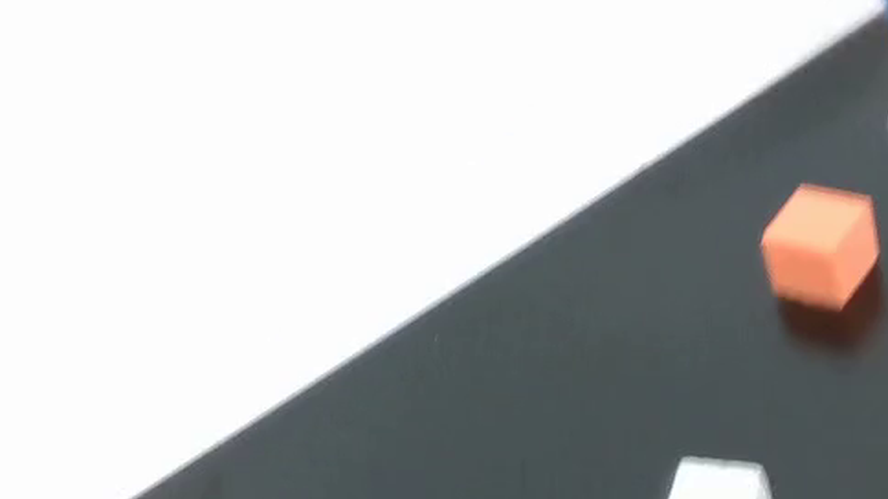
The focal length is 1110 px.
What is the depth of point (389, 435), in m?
0.572
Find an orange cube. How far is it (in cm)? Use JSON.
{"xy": [821, 243], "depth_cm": 51.0}
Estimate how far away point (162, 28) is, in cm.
48.5
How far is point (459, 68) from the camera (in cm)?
56.4
